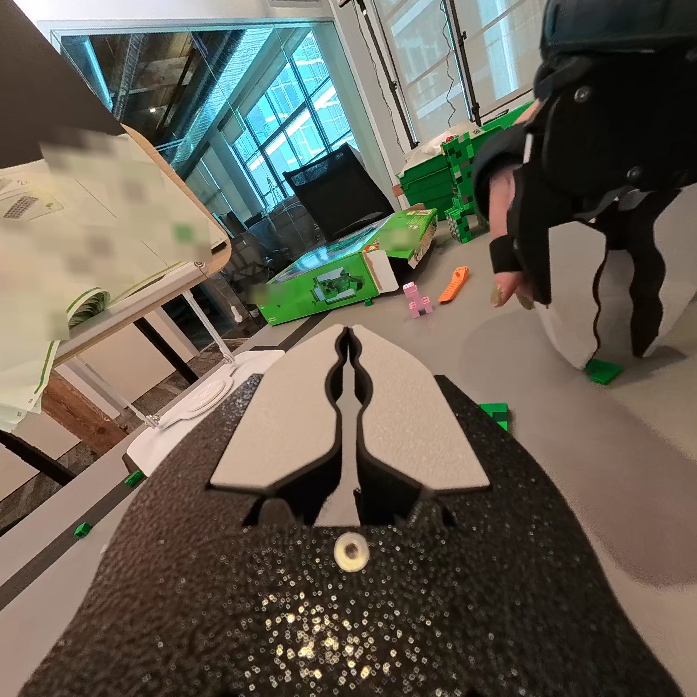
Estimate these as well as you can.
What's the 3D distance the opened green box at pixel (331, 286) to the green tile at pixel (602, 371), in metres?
0.373
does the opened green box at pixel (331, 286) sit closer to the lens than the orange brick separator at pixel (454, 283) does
no
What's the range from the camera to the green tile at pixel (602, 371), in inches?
7.0
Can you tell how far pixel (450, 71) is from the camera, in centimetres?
335.2
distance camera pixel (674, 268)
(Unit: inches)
5.8
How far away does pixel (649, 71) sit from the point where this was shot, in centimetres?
11.9
